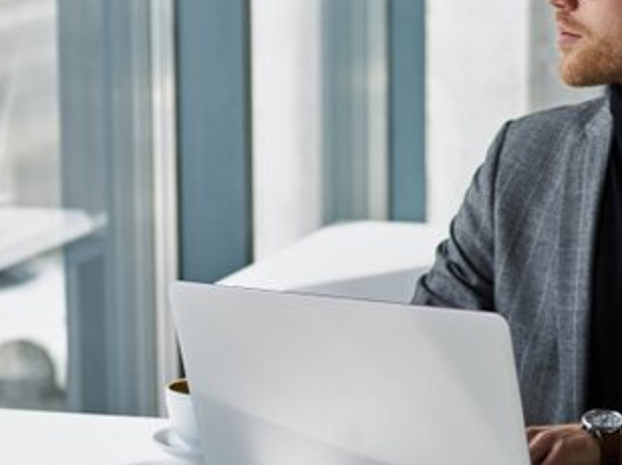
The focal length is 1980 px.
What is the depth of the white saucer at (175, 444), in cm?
234.4
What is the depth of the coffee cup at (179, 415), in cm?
233.4
